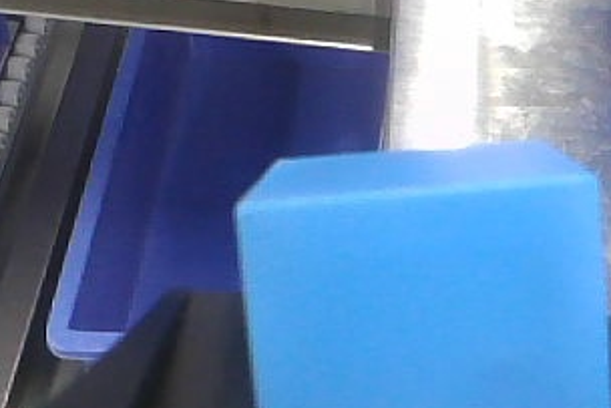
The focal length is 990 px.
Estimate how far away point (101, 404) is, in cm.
8.8
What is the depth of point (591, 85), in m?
0.44
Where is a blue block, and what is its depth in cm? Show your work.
Pixel: (427, 294)
Edge pixels: (254, 356), (606, 319)
Apparent size = sqrt((606 - 254)**2 + (356 - 319)**2) = 354 px
Physical size ~ 3.4 cm
Depth = focal length * physical size / apparent size = 990 * 3.4 / 354 = 9.5 cm
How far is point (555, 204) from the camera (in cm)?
9.0
